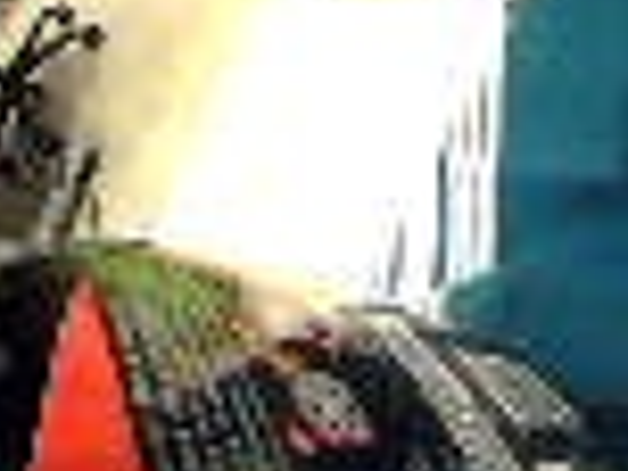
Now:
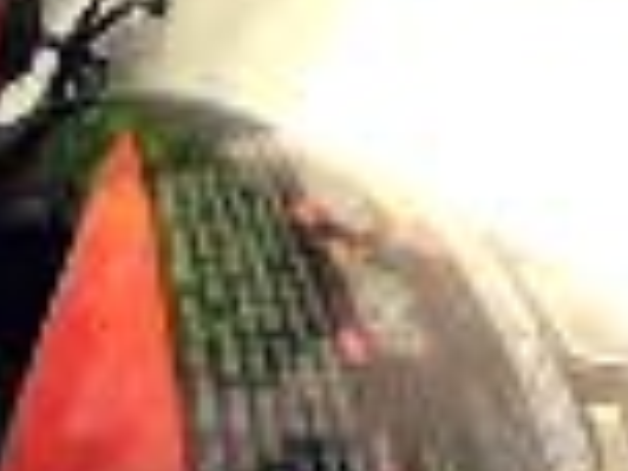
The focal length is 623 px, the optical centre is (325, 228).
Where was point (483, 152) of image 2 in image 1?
[298, 91]
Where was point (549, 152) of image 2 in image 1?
[323, 86]
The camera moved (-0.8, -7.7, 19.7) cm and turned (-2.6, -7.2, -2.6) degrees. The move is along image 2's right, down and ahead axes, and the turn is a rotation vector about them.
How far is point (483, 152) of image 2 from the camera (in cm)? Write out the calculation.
In image 1: (298, 91)
Lens distortion: small
Corrected for the turn = (298, 91) rotated by (2.6, 7.2, 2.6) degrees = (384, 61)
Shift in x = 384 - 483 = -99 px
Pixels from centre = 384 - 325 = 59 px
Depth = (focal length × move right - pixels from centre × move ahead) / shift = (623 × (-0.8) - 59 × 19.7) / (-99) = (-498.4 - 1162.3) / (-99) = -1660.7 / (-99) = 16.8 cm
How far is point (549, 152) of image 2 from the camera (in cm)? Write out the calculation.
In image 1: (323, 86)
Lens distortion: too large to triangulate
Depth ≈ 14.3 cm
